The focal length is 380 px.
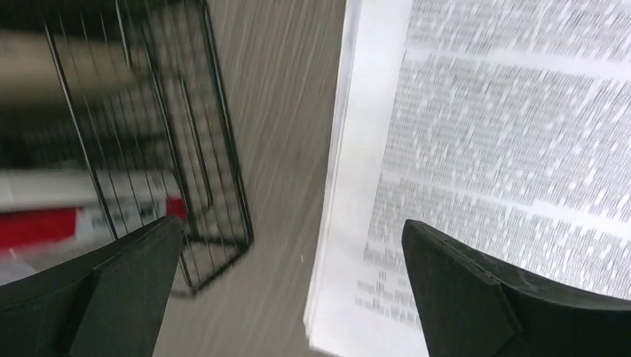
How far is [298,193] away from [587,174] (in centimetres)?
16.3

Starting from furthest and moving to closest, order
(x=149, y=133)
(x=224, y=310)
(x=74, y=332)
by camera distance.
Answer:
(x=224, y=310) → (x=149, y=133) → (x=74, y=332)

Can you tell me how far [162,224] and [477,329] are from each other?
0.10 m

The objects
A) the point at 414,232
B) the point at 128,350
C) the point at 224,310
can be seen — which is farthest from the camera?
the point at 224,310

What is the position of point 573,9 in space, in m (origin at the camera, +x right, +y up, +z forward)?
(0.114, 0.075, 0.173)

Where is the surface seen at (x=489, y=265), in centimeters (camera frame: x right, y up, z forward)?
(4.3, -2.1, 9.6)

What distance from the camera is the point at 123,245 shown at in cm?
10.6

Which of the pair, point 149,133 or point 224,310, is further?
point 224,310

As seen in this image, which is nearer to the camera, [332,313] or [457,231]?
[457,231]

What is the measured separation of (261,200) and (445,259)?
0.19m

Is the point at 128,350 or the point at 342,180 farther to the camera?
the point at 342,180

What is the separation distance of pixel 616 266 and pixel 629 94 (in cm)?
8.5

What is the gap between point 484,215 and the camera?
217 mm

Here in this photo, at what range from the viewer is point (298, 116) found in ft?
0.82

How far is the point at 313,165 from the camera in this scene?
0.836 feet

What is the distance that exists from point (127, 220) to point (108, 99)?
11.8cm

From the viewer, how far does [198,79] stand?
0.27 m

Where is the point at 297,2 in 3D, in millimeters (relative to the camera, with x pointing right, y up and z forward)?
(-11, 104, 226)

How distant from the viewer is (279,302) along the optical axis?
308 millimetres

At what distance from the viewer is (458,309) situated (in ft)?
0.33

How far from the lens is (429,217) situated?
23.1 cm

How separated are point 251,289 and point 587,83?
263mm

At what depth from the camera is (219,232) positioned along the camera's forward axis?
31.2 cm
